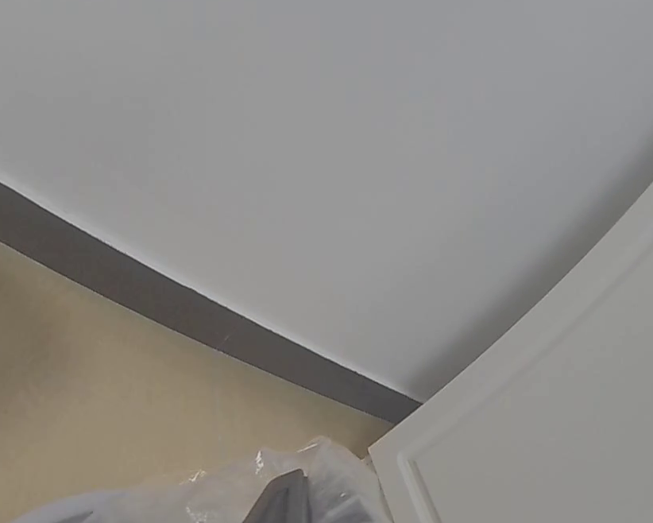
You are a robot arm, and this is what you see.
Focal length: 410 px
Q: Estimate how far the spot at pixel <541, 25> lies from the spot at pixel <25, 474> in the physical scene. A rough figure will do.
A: about 0.93 metres
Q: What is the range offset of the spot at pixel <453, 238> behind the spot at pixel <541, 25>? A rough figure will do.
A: about 0.18 metres
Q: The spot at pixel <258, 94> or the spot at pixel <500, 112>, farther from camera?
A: the spot at pixel <500, 112>
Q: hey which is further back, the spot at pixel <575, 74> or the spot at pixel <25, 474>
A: the spot at pixel <575, 74>
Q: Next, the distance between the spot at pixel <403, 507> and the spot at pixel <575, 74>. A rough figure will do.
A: about 0.78 metres
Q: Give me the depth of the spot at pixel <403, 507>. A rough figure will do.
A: about 0.57 metres
